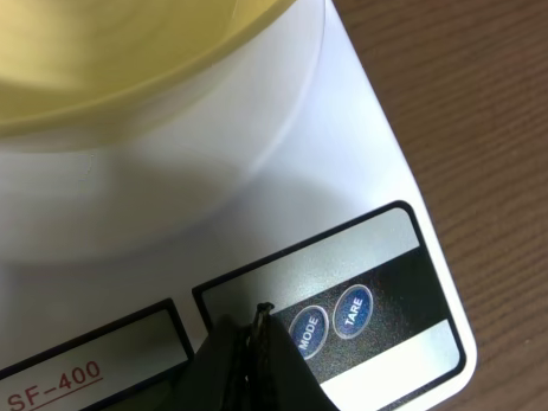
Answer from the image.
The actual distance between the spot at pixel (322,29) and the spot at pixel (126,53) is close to 5 centimeters.
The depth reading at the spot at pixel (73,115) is 8 centimeters.
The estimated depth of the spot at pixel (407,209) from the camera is 12 centimeters.
